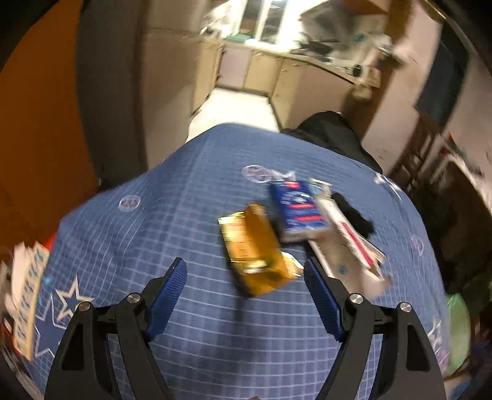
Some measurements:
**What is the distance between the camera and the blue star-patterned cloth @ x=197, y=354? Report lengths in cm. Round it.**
13

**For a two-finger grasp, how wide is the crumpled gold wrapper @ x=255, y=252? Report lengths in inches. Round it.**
2

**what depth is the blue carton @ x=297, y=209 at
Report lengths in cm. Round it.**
21

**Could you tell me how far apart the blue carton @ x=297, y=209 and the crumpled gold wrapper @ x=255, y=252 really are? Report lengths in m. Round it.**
0.07

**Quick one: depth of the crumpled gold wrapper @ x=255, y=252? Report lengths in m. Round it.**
0.18

